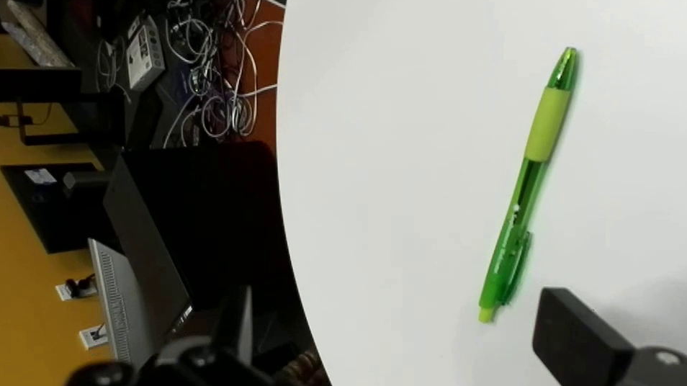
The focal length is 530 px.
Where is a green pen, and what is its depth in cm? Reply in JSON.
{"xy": [525, 194], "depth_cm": 24.6}
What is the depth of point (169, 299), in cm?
130.6
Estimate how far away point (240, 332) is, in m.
0.128
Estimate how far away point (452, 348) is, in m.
0.297
